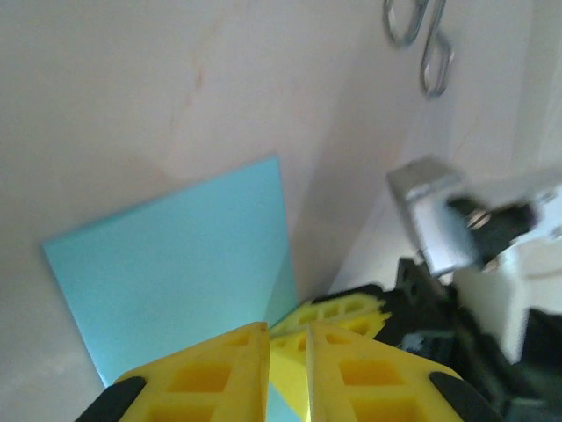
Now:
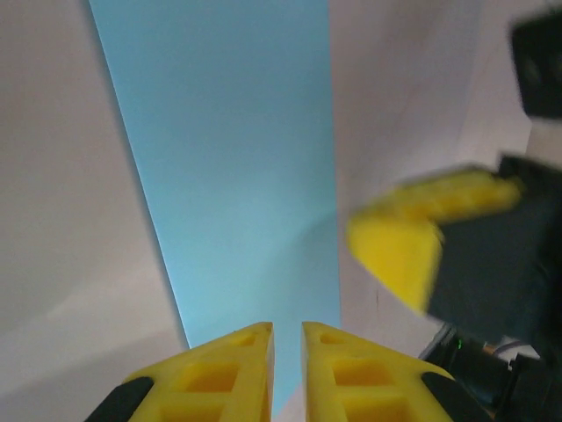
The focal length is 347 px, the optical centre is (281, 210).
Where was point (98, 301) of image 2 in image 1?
out of view
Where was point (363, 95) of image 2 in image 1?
[331, 242]
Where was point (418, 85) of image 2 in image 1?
[384, 210]
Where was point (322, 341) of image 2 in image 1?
on the gripper
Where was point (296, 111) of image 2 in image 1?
[268, 282]
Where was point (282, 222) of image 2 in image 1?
hidden
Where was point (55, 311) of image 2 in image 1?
out of view
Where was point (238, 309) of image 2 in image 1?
out of view
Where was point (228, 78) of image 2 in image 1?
[207, 285]
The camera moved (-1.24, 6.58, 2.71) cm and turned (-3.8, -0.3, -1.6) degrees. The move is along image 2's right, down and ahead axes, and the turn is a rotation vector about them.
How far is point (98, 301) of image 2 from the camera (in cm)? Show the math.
Same point in image 1: out of view, so can't triangulate
Depth ≈ 10.4 cm
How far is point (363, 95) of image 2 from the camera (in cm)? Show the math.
Same point in image 1: (331, 242)
Lens distortion: small
Without the rotation = (331, 242) rotated by (3.8, 0.3, 1.6) degrees = (332, 220)
Shift in y = 220 − 95 = 125 px
Pixels from centre = 220 − 210 = 10 px
Depth = (focal length × move down − pixels from centre × move ahead) / shift = (347 × 6.58 − 10 × 2.71) / 125 = (2283.26 − 27.1) / 125 = 2256.16 / 125 = 18.0 cm
